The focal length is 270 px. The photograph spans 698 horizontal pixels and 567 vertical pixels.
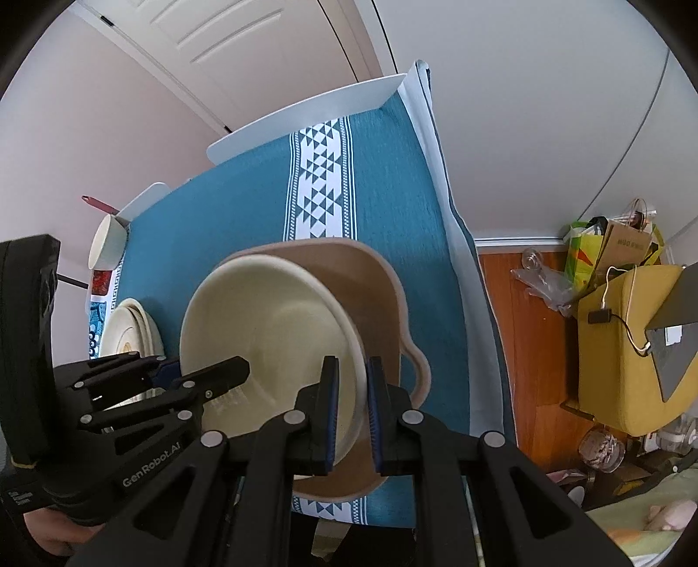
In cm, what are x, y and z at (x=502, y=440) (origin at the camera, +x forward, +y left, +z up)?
(6.1, -4.6, -4.2)

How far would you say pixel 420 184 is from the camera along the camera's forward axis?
18.3 centimetres

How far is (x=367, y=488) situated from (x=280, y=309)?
0.364 feet

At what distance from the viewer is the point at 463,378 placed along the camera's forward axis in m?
0.148

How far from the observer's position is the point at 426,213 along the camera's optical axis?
7.03 inches

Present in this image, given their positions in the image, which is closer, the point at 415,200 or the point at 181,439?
the point at 181,439

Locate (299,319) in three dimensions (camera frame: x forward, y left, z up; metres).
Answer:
(0.153, 0.027, -0.012)

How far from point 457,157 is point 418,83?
381 millimetres

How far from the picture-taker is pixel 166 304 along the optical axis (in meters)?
0.262

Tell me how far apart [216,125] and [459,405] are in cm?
146.0

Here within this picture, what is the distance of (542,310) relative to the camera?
2.339ft

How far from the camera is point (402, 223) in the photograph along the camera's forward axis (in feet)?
0.605

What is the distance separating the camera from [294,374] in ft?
0.499

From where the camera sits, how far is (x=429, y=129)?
0.506ft

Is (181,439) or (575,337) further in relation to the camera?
(575,337)

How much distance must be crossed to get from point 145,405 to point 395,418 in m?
0.097

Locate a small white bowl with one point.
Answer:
(107, 242)

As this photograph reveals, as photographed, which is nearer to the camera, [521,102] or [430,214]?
[430,214]
